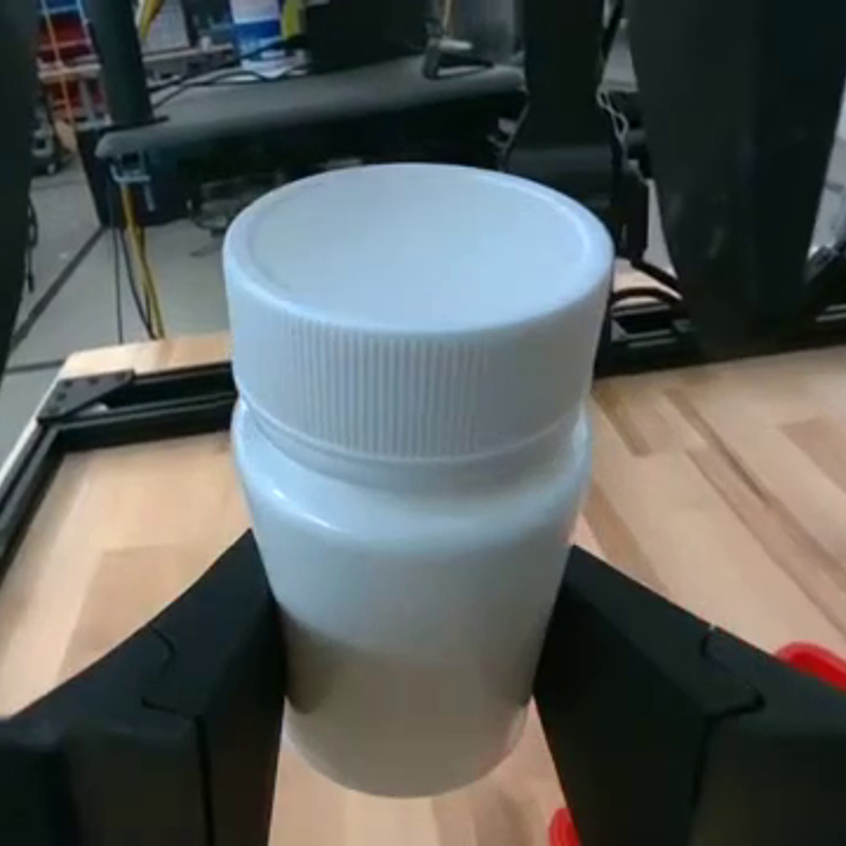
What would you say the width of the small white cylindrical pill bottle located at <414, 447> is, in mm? about 34 mm
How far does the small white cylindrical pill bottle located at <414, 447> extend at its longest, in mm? about 75 mm
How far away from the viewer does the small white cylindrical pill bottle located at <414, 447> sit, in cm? about 6.2 cm
